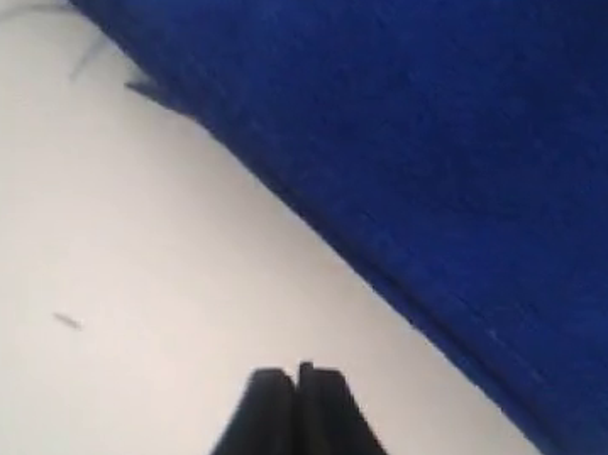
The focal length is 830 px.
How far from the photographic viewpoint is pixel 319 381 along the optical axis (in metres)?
0.11

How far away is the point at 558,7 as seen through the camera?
160 millimetres

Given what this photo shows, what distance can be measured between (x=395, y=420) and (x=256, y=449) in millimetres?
104

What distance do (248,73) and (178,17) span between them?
1.8cm

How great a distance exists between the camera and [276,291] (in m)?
0.19

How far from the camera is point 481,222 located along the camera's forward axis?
166 millimetres

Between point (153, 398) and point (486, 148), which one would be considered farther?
point (153, 398)

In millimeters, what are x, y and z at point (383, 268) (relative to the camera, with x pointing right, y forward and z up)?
(16, 168, -8)

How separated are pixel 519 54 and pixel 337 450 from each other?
98 millimetres

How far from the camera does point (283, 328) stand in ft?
0.62

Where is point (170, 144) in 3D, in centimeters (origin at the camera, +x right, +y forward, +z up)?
(-3.0, 18.5, 1.9)

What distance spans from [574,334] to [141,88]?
0.341 feet

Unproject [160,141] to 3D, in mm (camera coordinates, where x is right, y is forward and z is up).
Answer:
(-32, 185, 19)

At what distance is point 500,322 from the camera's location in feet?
0.54

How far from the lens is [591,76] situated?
16.2 cm

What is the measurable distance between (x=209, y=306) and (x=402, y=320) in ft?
0.14

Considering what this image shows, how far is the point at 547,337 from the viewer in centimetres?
16.4

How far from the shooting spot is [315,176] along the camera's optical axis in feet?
0.55

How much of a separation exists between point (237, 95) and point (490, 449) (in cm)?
9.7

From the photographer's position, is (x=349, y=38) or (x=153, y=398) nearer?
(x=349, y=38)
